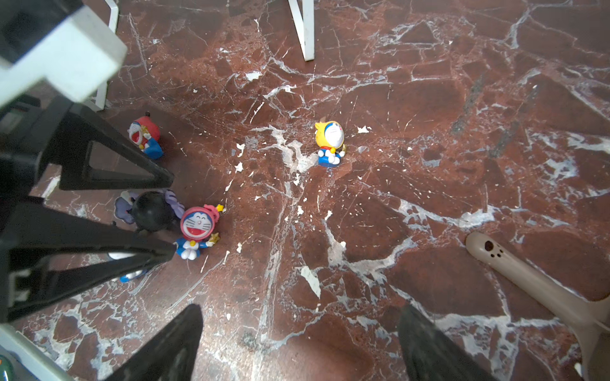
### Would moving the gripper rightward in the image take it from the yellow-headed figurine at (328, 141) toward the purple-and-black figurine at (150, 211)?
No

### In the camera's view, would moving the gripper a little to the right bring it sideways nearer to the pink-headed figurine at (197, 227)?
No

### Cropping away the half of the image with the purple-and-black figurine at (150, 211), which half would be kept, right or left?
Right

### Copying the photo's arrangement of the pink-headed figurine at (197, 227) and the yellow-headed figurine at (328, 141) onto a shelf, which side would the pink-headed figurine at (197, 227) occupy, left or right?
Left

